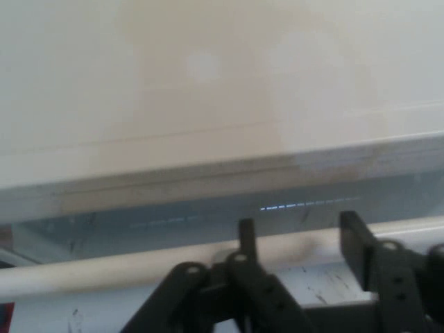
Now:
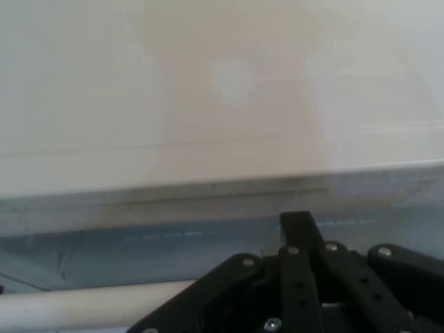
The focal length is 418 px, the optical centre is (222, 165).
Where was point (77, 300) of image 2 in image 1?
[110, 263]
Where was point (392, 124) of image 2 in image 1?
[363, 108]
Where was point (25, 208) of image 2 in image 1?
[58, 192]
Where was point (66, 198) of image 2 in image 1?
[94, 181]
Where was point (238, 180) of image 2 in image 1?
[237, 159]
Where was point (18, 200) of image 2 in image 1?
[53, 185]
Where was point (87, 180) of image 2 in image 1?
[111, 166]
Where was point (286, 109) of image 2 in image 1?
[275, 99]
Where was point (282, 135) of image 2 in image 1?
[272, 121]
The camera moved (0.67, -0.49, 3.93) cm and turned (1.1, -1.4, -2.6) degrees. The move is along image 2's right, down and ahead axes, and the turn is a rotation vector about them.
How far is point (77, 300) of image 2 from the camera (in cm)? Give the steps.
Same point in image 1: (110, 263)
Lens distortion: small
Corrected for the turn = (110, 263) rotated by (-1.1, 1.4, 2.6) degrees = (116, 266)
Disparity in x = 116 - 77 = 39 px
Pixels from centre = 116 - 222 = -106 px
Depth = (focal length * move right - pixels from centre * move ahead) / disparity = (418 * 0.67 - (-106) * 3.93) / 39 = (280.06 - (-416.58)) / 39 = 696.64 / 39 = 17.9 cm
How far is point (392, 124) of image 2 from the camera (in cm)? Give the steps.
Same point in image 1: (363, 108)
Lens distortion: small
Corrected for the turn = (363, 108) rotated by (-1.1, 1.4, 2.6) degrees = (376, 122)
Disparity in x = 376 - 392 = -16 px
Pixels from centre = 376 - 222 = 154 px
Depth = (focal length * move right - pixels from centre * move ahead) / disparity = (418 * 0.67 - 154 * 3.93) / (-16) = (280.06 - 605.22) / (-16) = -325.16 / (-16) = 20.3 cm
